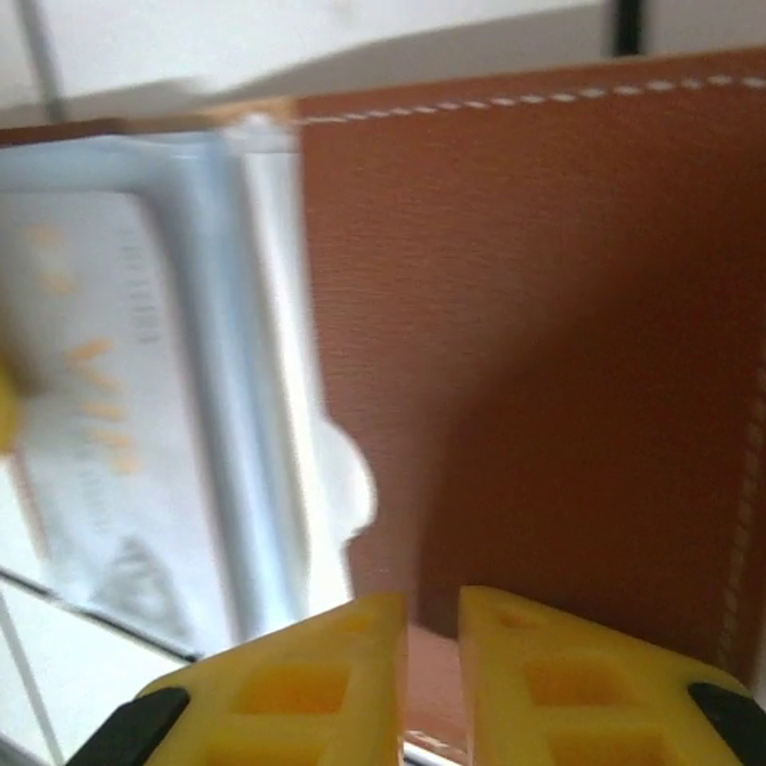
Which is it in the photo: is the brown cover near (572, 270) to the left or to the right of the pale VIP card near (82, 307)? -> right
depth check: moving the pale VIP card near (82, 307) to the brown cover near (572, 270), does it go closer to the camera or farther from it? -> closer
